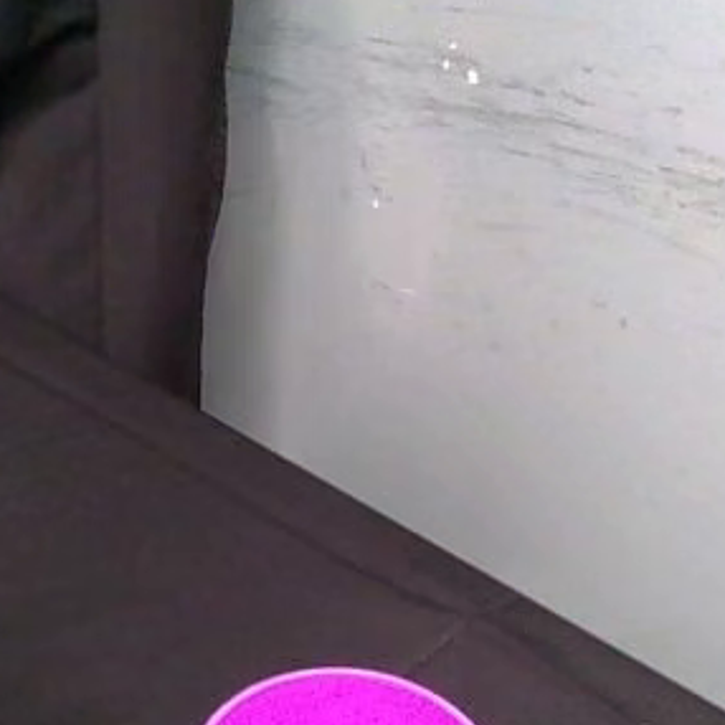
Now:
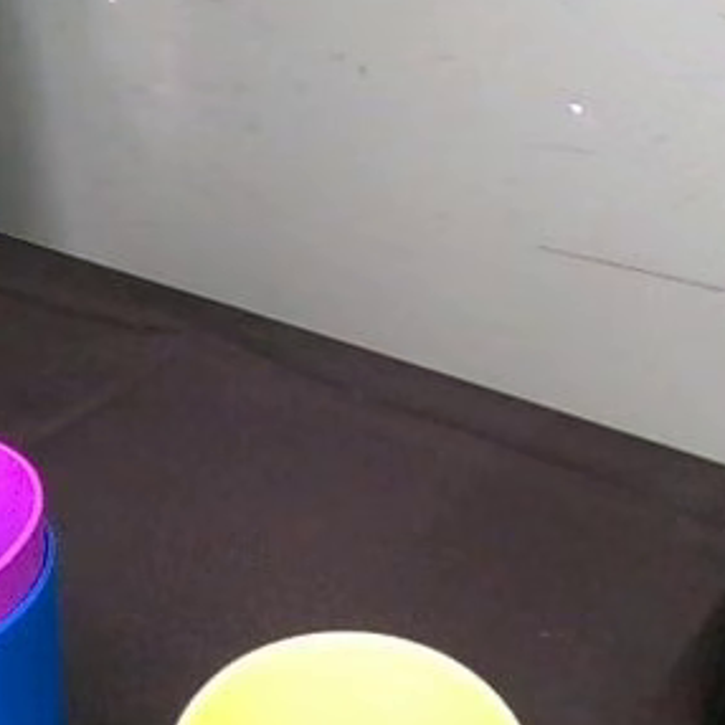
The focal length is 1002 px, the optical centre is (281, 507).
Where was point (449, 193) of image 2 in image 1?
[693, 454]
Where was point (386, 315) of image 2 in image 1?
[600, 548]
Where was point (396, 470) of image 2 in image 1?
out of view
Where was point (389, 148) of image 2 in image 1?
[636, 398]
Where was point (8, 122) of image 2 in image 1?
[244, 287]
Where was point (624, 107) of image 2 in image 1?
out of view
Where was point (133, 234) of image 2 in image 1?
[348, 413]
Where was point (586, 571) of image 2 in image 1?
out of view
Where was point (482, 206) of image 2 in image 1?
out of view
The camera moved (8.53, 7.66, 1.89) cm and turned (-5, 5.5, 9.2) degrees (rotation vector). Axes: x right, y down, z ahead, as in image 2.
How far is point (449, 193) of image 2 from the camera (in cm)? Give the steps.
Same point in image 1: (693, 454)
Lens distortion: small
With the camera's turn undone = (693, 454) rotated by (5, -5.5, -9.2) degrees = (568, 313)
Parallax in y = 313 − 193 = 120 px
Pixels from centre = 313 − 507 = -194 px
Depth = (focal length × move down − pixels from centre × move ahead) / parallax = (1002 × 7.66 − (-194) × 1.89) / 120 = (7675.32 − (-366.66)) / 120 = 8041.98 / 120 = 67.0 cm
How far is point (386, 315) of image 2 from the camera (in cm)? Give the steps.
Same point in image 1: (600, 548)
Lens distortion: small
With the camera's turn undone = (600, 548) rotated by (5, -5.5, -9.2) degrees = (493, 418)
Parallax in x = 493 − 386 = 107 px
Pixels from centre = 493 − 281 = 212 px
Depth = (focal length × move right − pixels from centre × move ahead) / parallax = (1002 × 8.53 − 212 × 1.89) / 107 = (8547.06 − 400.68) / 107 = 8146.38 / 107 = 76.1 cm
